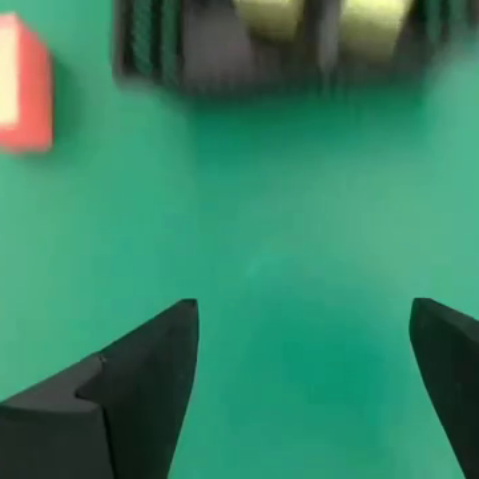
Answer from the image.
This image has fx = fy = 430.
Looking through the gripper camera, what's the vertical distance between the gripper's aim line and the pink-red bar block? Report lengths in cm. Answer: Up: 4.0 cm.
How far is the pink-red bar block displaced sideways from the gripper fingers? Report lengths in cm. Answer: Left: 13.8 cm.
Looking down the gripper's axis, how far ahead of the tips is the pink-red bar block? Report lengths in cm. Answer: 12.9 cm.
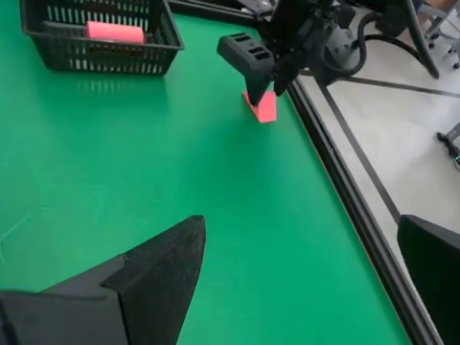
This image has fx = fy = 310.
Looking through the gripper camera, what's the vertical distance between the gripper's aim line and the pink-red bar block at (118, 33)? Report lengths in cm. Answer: Up: 8.3 cm.
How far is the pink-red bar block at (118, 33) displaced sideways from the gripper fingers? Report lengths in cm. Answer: Left: 19.0 cm.
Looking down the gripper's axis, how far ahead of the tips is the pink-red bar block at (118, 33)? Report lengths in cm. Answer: 29.6 cm.
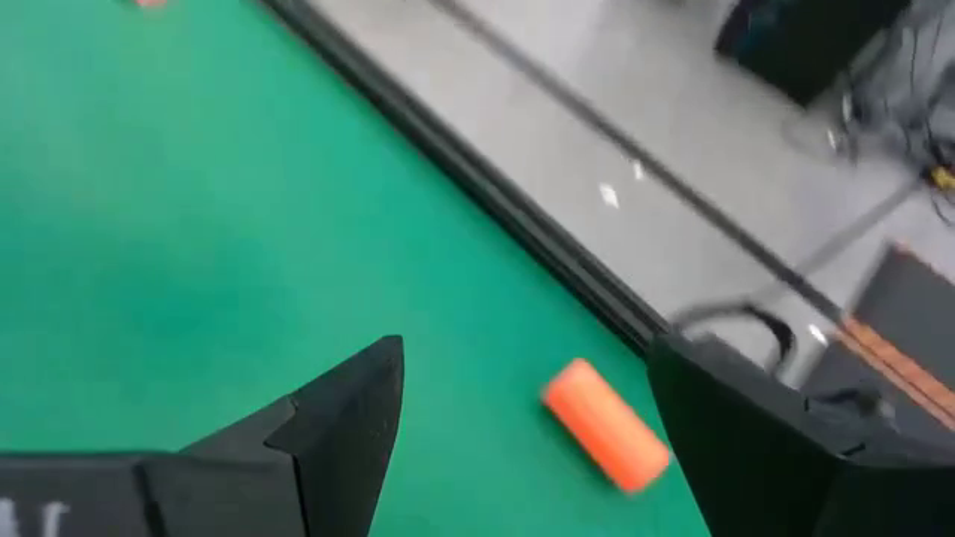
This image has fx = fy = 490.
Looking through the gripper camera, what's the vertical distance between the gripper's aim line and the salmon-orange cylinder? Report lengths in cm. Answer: Down: 8.6 cm.
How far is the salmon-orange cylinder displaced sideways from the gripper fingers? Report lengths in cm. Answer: Right: 3.9 cm.
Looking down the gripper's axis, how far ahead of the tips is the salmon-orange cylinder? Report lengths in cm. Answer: 10.2 cm.
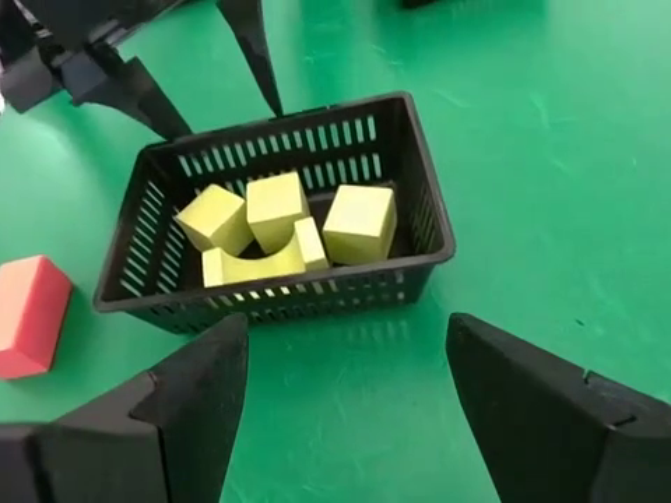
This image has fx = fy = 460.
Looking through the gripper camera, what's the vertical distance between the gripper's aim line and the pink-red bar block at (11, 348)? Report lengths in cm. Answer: Down: 6.6 cm.
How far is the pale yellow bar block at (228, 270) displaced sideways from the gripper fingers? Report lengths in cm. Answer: Left: 4.9 cm.
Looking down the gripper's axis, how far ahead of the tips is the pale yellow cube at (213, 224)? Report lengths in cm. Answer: 13.3 cm.
